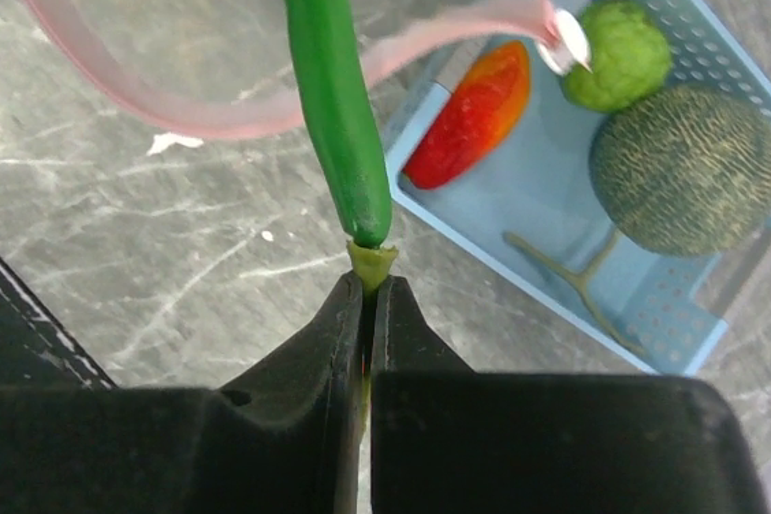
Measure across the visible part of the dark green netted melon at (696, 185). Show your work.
Real size ≈ 11.0 cm
Opposite edges: (652, 96), (728, 248)
Size in the image = sqrt((728 - 652)^2 + (248 - 96)^2) = 170 px
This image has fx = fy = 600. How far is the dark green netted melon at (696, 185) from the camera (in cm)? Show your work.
Distance = focal length * real size / size in the image = 600 * 11.0 / 170 = 38.8 cm
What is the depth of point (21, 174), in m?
0.338
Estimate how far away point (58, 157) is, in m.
0.342
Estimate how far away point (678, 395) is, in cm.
3.4
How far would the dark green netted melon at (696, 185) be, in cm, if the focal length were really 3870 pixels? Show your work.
Distance = focal length * real size / size in the image = 3870 * 11.0 / 170 = 250.4 cm
